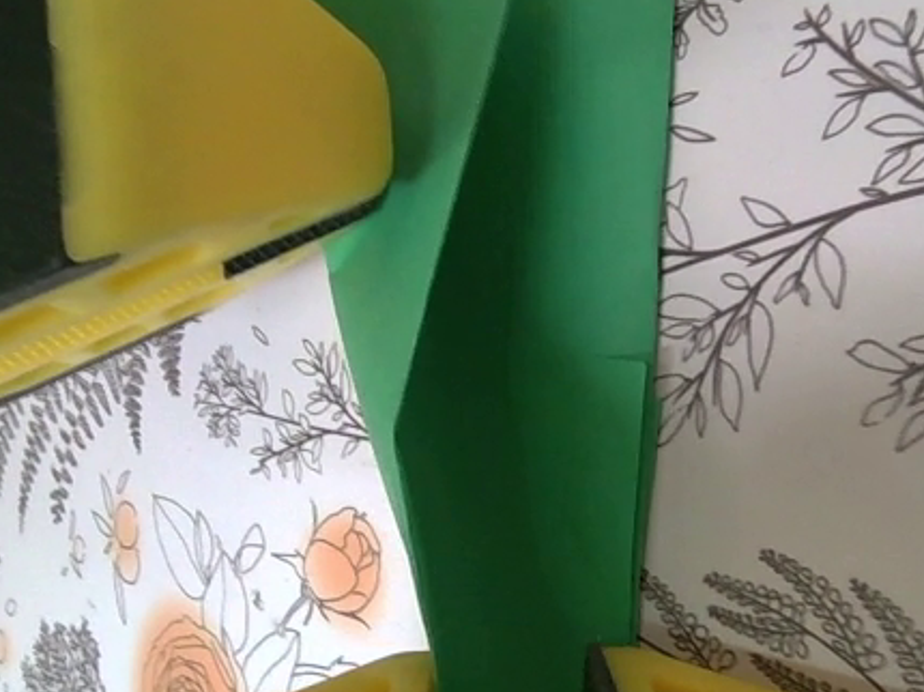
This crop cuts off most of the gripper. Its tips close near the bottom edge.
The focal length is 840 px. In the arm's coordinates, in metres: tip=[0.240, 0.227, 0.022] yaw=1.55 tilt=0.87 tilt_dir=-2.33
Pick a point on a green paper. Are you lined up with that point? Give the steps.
Green paper: pixel (495, 308)
Going straight down, the gripper lands at: (567, 670)
Error right in the image ~ -0.009 m
Error up in the image ~ 0.045 m
Image right, in the arm's axes = (cos(yaw), sin(yaw)) = (cos(1.55), sin(1.55)) = (0.021, 1.000)
Image up, in the arm's axes = (-sin(yaw), cos(yaw)) = (-1.000, 0.021)
Move = error right * image right + error up * image up = -0.009 * (0.021, 1.000) + 0.045 * (-1.000, 0.021) = (-0.045, -0.008) m
New position = tip + move = (0.240, 0.227) + (-0.045, -0.008) = (0.195, 0.219) m
Distance to move = sqrt((-0.045)**2 + (-0.008)**2) = 0.046 m
Lined up (within 0.02 m)? 0.046 >= 0.02, so no
